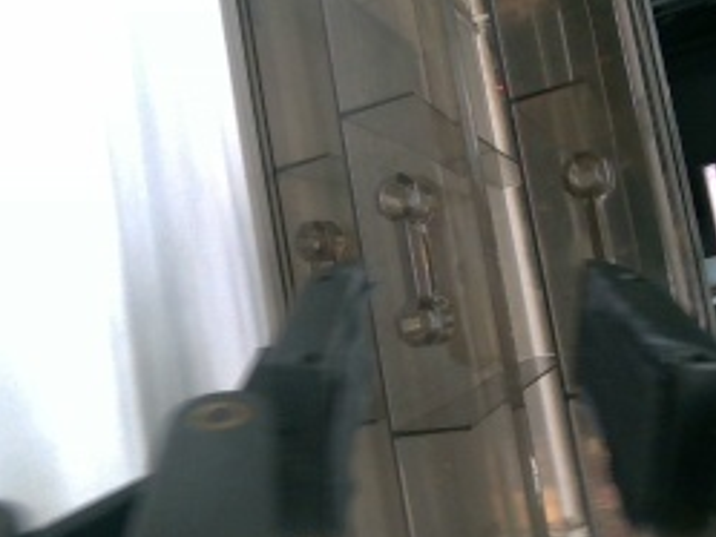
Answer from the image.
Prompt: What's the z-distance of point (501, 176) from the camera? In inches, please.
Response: About 5.5 inches.

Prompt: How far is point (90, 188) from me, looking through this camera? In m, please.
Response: Somewhere near 0.128 metres.

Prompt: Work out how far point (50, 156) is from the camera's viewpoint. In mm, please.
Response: The camera is 122 millimetres from point (50, 156).

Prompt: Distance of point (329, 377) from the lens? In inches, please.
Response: It's about 2.9 inches away.

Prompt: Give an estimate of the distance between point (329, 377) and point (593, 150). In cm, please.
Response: 9.3 centimetres

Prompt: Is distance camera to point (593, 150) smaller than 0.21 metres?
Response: yes

